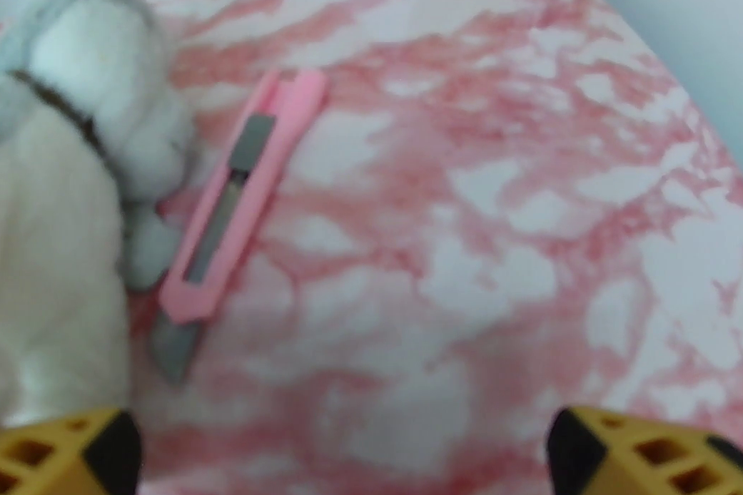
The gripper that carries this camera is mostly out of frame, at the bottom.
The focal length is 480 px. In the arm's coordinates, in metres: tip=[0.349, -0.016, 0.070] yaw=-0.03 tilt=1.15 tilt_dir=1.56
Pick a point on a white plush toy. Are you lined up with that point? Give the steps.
White plush toy: pixel (48, 158)
Where the gripper would land if it went straight down: (359, 479)
Offset right in the picture ≈ -0.088 m
Offset up in the picture ≈ 0.069 m
Picture right, in the arm's axes = (cos(yaw), sin(yaw)) = (cos(-0.03), sin(-0.03)) = (1.000, -0.030)
Picture up, in the arm's axes = (-sin(yaw), cos(yaw)) = (0.030, 1.000)
Move = offset right * picture right + offset up * picture up = -0.088 * (1.000, -0.030) + 0.069 * (0.030, 1.000) = (-0.086, 0.072) m
Target = tip + move = (0.349, -0.016) + (-0.086, 0.072) = (0.263, 0.056) m
Length of the move = sqrt((-0.086)^2 + 0.072^2) = 0.112 m
Lined up (within 0.02 m)? 0.112 >= 0.02, so no
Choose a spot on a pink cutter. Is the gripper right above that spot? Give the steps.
Pink cutter: pixel (285, 108)
Where the gripper would land if it went straight down: (359, 479)
Offset right in the picture ≈ -0.035 m
Offset up in the picture ≈ 0.176 m
Picture right, in the arm's axes = (cos(yaw), sin(yaw)) = (cos(-0.03), sin(-0.03)) = (1.000, -0.030)
Picture up, in the arm's axes = (-sin(yaw), cos(yaw)) = (0.030, 1.000)
Move = offset right * picture right + offset up * picture up = -0.035 * (1.000, -0.030) + 0.176 * (0.030, 1.000) = (-0.030, 0.177) m
Target = tip + move = (0.349, -0.016) + (-0.030, 0.177) = (0.319, 0.161) m
Length of the move = sqrt((-0.030)^2 + 0.177^2) = 0.180 m
Lined up (within 0.02 m)? 0.180 >= 0.02, so no
